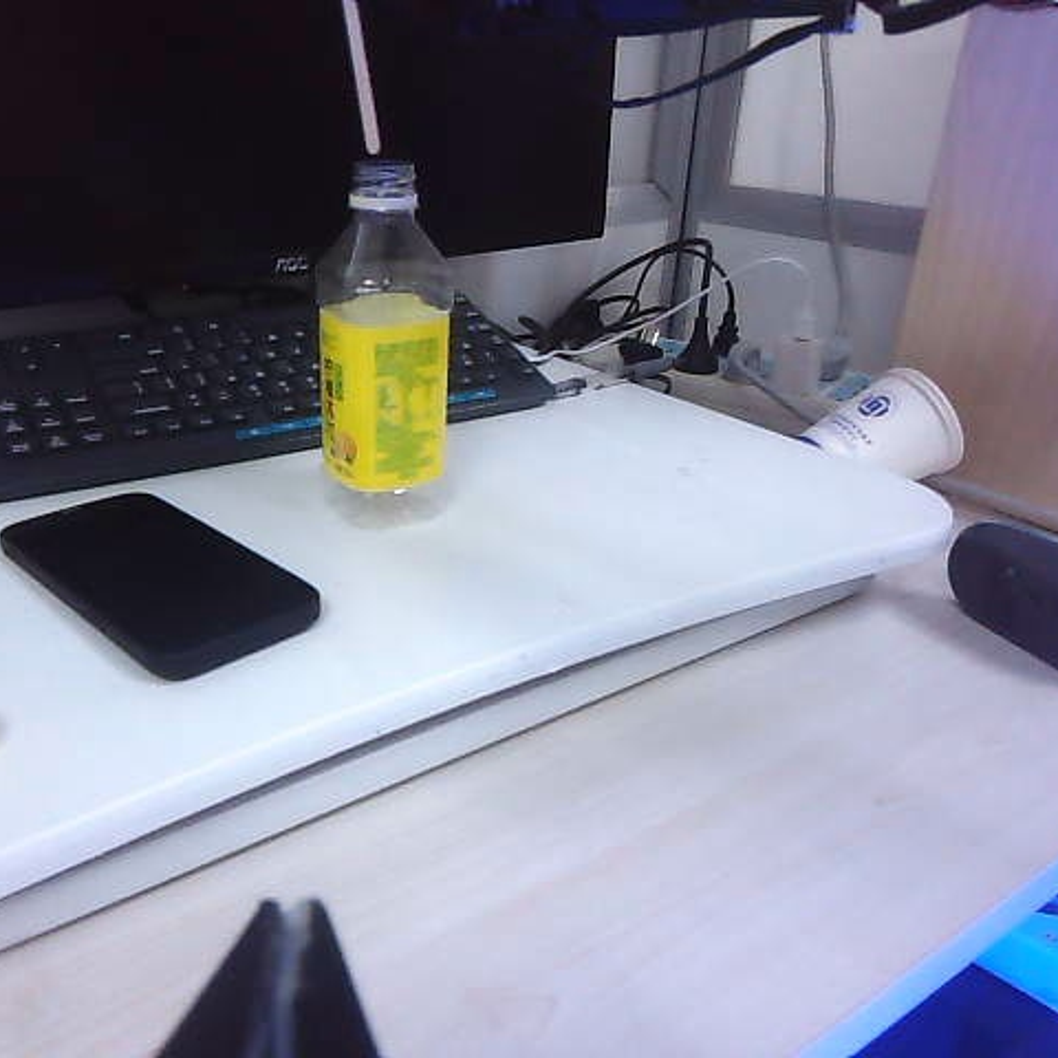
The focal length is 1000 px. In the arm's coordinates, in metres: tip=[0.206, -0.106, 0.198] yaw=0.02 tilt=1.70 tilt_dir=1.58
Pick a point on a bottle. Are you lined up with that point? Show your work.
Bottle: pixel (384, 281)
Spot straight below the gripper: below the image
Offset right in the image ≈ 0.002 m
Offset up in the image ≈ 0.392 m
Image right, in the arm's axes = (cos(yaw), sin(yaw)) = (cos(0.02), sin(0.02)) = (1.000, 0.020)
Image up, in the arm's axes = (-sin(yaw), cos(yaw)) = (-0.020, 1.000)
Move = offset right × image right + offset up × image up = 0.002 × (1.000, 0.020) + 0.392 × (-0.020, 1.000) = (-0.006, 0.392) m
Target = tip + move = (0.206, -0.106) + (-0.006, 0.392) = (0.200, 0.286) m
Length of the move = √((-0.006)² + 0.392²) = 0.392 m
Lined up (within 0.02 m)? 0.392 ≥ 0.02, so no
